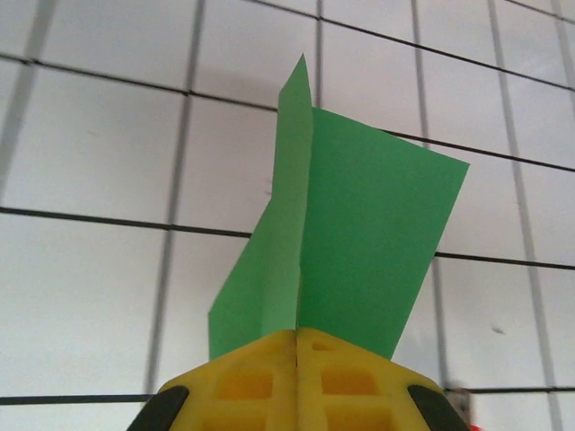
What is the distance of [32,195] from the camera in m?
0.209

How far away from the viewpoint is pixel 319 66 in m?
0.296

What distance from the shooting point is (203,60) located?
0.869 feet

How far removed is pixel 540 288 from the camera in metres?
0.304

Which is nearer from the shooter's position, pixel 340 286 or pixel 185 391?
pixel 185 391

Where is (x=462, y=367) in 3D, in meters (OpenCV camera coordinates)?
(0.131, 0.111, 0.262)

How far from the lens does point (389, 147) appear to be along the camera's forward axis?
13.2 cm

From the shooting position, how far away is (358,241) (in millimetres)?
130

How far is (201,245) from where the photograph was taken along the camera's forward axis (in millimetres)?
230

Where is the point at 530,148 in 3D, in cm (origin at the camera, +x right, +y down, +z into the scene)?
(24.1, -7.0, 34.7)

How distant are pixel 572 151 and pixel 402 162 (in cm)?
34.9

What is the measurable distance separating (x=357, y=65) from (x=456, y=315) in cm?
22.4

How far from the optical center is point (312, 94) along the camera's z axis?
287 millimetres

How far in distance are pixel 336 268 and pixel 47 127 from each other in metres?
0.206

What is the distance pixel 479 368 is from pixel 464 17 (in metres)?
0.343

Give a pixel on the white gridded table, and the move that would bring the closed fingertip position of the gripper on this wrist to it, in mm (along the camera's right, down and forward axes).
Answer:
[90, 153], offset (-128, -77, 132)

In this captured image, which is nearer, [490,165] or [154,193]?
[154,193]

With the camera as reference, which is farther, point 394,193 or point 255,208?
point 255,208
